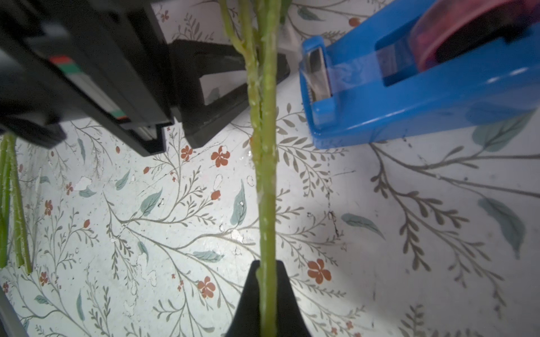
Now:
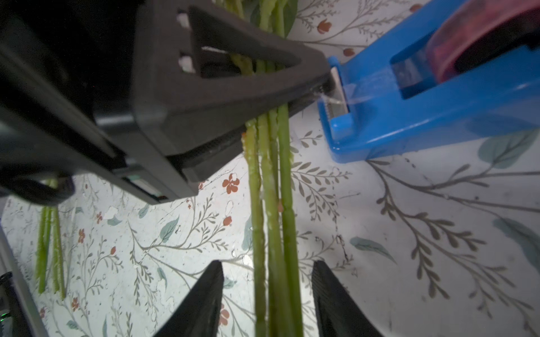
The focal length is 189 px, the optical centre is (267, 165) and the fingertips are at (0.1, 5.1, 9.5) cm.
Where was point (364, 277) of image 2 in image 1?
[353, 251]
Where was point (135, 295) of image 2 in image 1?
[113, 269]
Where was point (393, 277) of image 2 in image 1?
[381, 251]
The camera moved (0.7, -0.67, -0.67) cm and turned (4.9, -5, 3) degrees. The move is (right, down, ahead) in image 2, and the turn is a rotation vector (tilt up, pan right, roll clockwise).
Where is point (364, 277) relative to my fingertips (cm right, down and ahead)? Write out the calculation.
Same point in image 1: (353, 251)
Lens distortion: small
With the camera's turn undone = (353, 251) rotated by (-4.9, 5, -3) degrees = (384, 271)
Disparity in x = 384 - 364 = 20 px
Pixels from centre = 384 - 267 = 117 px
Depth = (focal length * move right - pixels from centre * move ahead) / disparity = (189 * 0.7 - 117 * (-0.67)) / 20 = (132.3 - (-78.39)) / 20 = 210.69 / 20 = 10.5 cm
Right of the camera ≈ 5.4 cm
Down from the camera ≈ 5.8 cm
From the fingertips = (right, down, depth) - fingertips = (5.4, 5.8, 10.5) - (0.1, 5.1, 9.5) = (5.3, 0.7, 1.0) cm
Between the fingers? no
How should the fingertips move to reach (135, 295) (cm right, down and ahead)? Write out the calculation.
Same point in image 1: (113, 269)
Lens distortion: small
With the camera's turn undone = (113, 269) rotated by (-4.9, 5, -3) degrees = (137, 291)
Disparity in y = 291 - 295 = -4 px, too small to triangulate
Depth by eye ≈ 19.6 cm
Right of the camera ≈ -13.7 cm
Down from the camera ≈ 12.6 cm
From the fingertips = (right, down, depth) - fingertips = (-13.7, 12.6, 19.6) - (0.1, 5.1, 9.5) = (-13.8, 7.5, 10.1) cm
Between the fingers? no
